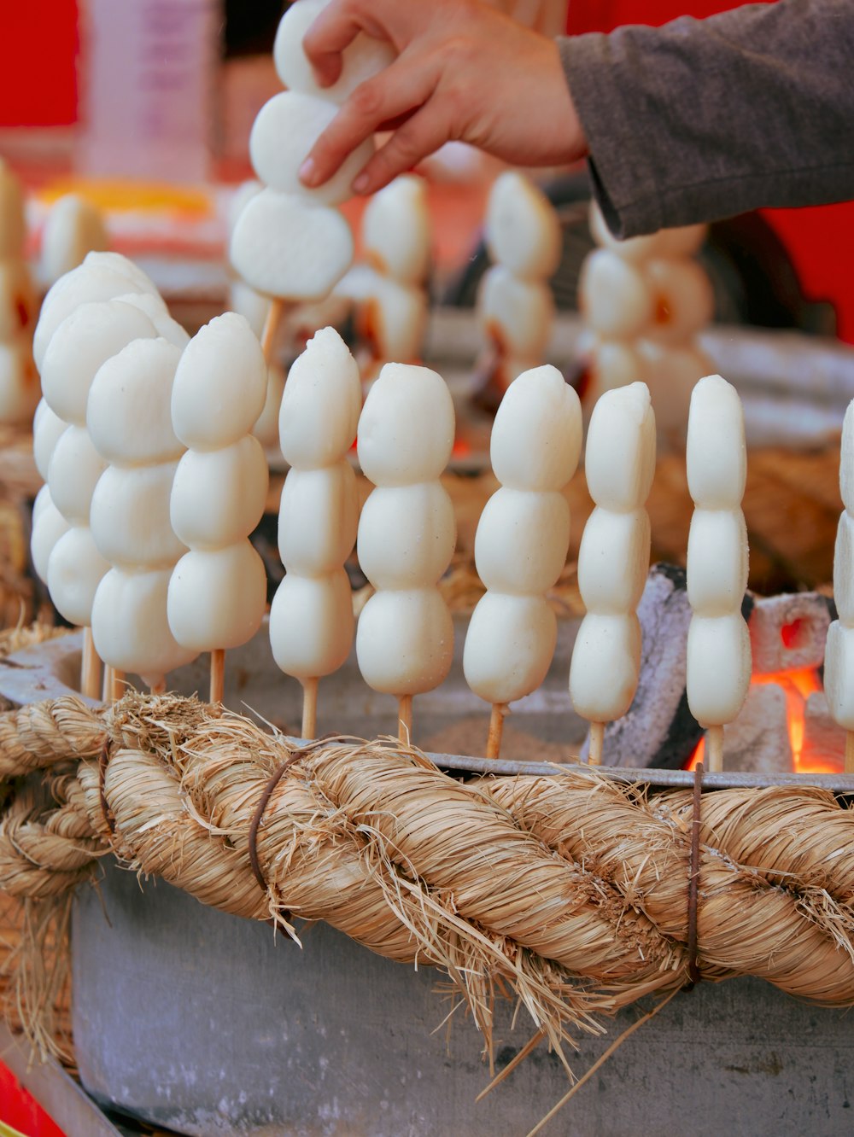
Question: Find the true width of the white rice cake ball at (x=219, y=384).
Answer: 0.046 m

Question: Find the true width of the brown cord tie at (x=693, y=880).
Answer: 0.004 m

Question: How long is the rice cake on stick at (x=318, y=519) please?
Answer: 0.201 m

